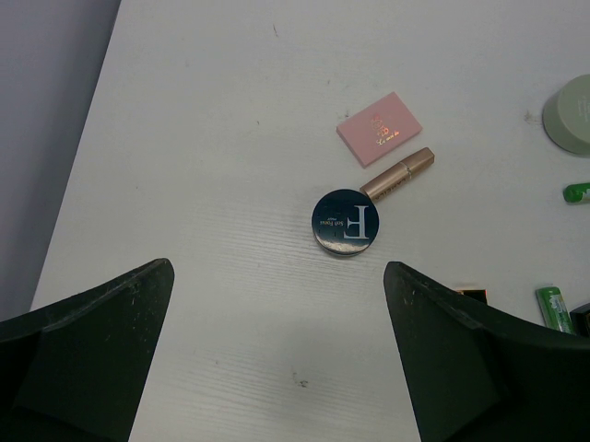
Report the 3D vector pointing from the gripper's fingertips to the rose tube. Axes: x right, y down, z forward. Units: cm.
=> (11.0, -6.8, 20.1)
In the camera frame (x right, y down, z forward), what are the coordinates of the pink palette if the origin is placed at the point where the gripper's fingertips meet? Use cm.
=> (9.8, -11.9, 22.2)
